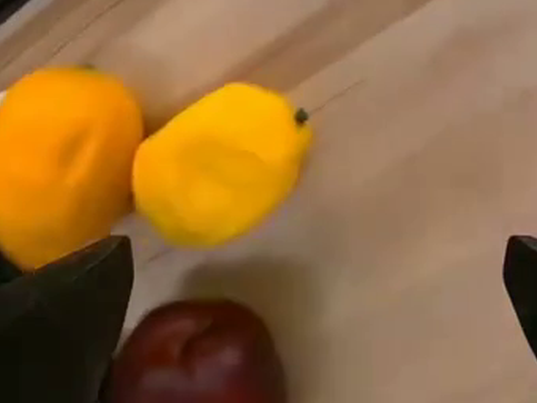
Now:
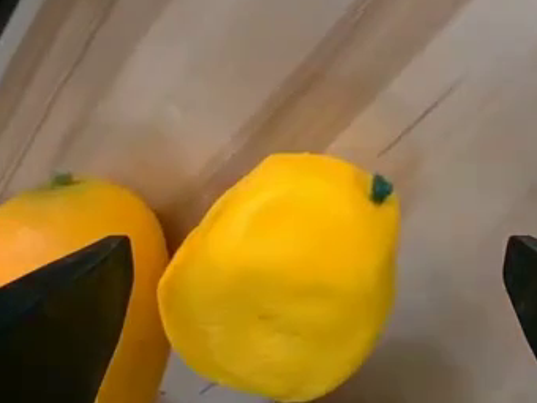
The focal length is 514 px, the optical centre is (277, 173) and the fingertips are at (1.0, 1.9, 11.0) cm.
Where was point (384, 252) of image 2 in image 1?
[295, 151]
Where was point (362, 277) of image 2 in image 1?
[278, 156]
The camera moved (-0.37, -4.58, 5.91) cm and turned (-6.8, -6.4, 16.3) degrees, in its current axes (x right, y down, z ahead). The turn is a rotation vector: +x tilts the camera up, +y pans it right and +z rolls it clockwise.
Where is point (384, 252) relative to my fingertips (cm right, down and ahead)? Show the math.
In image 1: (295, 151)
Lens distortion: small
Without the rotation = (295, 151) rotated by (6.8, 6.4, -16.3) degrees = (337, 77)
Disparity in y = 77 - 252 = -175 px
Pixels from centre = 77 - 173 = -96 px
Depth = (focal length * move down - pixels from centre * move ahead) / disparity = (514 * (-4.58) - (-96) * 5.91) / (-175) = (-2354.12 - (-567.36)) / (-175) = -1786.76 / (-175) = 10.2 cm
Right of the camera = (x - centre x) * depth / focal length = (384 - 277) * 10.2 / 514 = 2.1 cm
Down from the camera = (y - centre y) * depth / focal length = (252 - 173) * 10.2 / 514 = 1.6 cm
Offset = (right, down, depth) - fingertips = (2.1, 1.6, 10.2) - (1.0, 1.9, 11.0) = (1.1, -0.3, -0.8) cm
Between the fingers? yes
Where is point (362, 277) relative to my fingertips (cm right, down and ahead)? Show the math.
In image 1: (278, 156)
Lens distortion: small
Without the rotation = (278, 156) rotated by (6.8, 6.4, -16.3) degrees = (322, 87)
Disparity in y = 87 - 277 = -190 px
Pixels from centre = 87 - 173 = -86 px
Depth = (focal length * move down - pixels from centre * move ahead) / disparity = (514 * (-4.58) - (-86) * 5.91) / (-190) = (-2354.12 - (-508.26)) / (-190) = -1845.86 / (-190) = 9.7 cm
Right of the camera = (x - centre x) * depth / focal length = (362 - 277) * 9.7 / 514 = 1.6 cm
Down from the camera = (y - centre y) * depth / focal length = (277 - 173) * 9.7 / 514 = 2.0 cm
Offset = (right, down, depth) - fingertips = (1.6, 2.0, 9.7) - (1.0, 1.9, 11.0) = (0.6, 0.1, -1.3) cm
Between the fingers? yes
